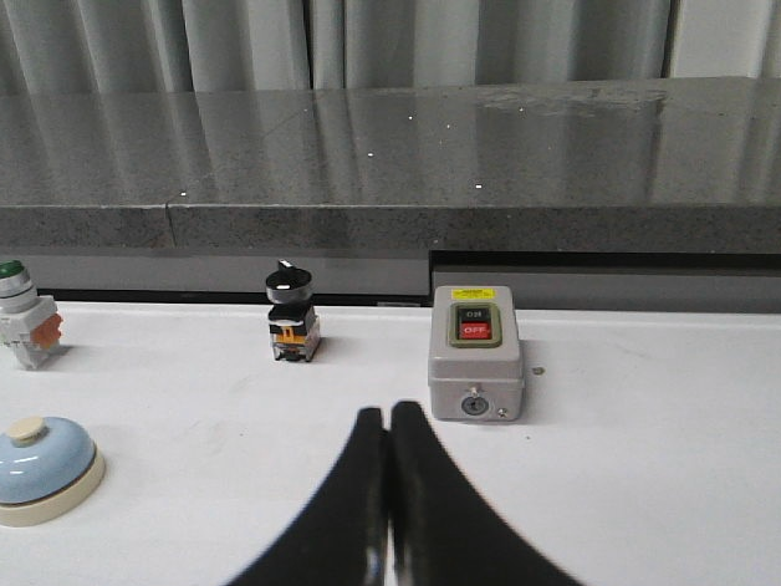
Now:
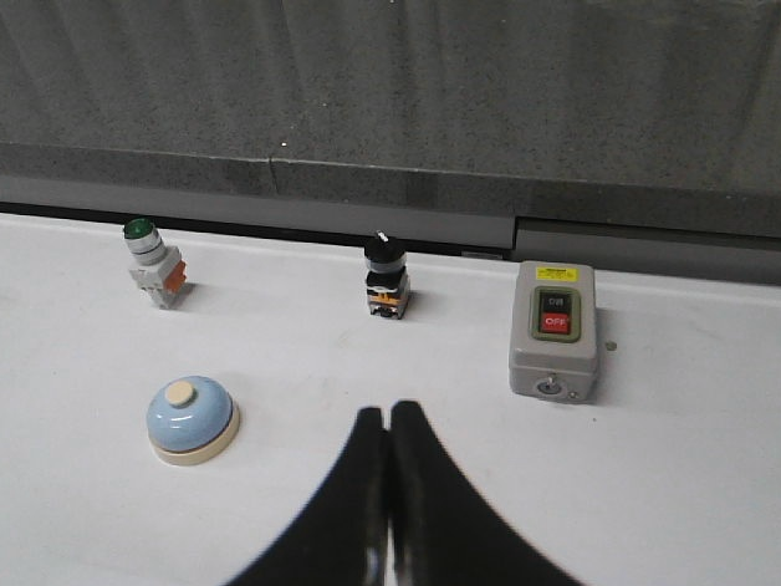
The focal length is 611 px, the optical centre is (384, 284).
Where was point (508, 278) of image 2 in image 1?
[427, 320]
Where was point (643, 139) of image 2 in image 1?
[546, 178]
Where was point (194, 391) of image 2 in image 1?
[46, 427]
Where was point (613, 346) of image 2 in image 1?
[541, 371]
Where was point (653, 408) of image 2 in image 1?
[591, 423]
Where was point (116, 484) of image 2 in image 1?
out of view
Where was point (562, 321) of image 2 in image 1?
[482, 329]
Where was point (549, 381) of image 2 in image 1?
[473, 394]
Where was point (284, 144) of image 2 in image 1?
[183, 194]
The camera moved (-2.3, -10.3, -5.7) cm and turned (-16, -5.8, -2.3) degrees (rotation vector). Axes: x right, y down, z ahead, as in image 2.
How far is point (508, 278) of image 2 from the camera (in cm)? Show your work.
Same point in image 1: (427, 320)
Lens distortion: small
With the camera's turn undone = (427, 320) rotated by (16, 5.8, 2.3) degrees = (494, 149)
Shift in y = 149 - 278 = -129 px
Pixels from centre = 149 - 284 = -135 px
Depth = (focal length * move down - pixels from centre * move ahead) / shift = (611 * (-10.3) - (-135) * (-5.7)) / (-129) = (-6293.3 - 769.5) / (-129) = -7062.8 / (-129) = 54.8 cm
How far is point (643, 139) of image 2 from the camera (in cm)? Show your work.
Same point in image 1: (546, 178)
Lens distortion: small
With the camera's turn undone = (546, 178) rotated by (16, 5.8, 2.3) degrees = (642, -10)
Shift in y = -10 - 139 = -149 px
Pixels from centre = -10 - 284 = -294 px
Depth = (focal length * move down - pixels from centre * move ahead) / shift = (611 * (-10.3) - (-294) * (-5.7)) / (-149) = (-6293.3 - 1675.8) / (-149) = -7969.1 / (-149) = 53.5 cm
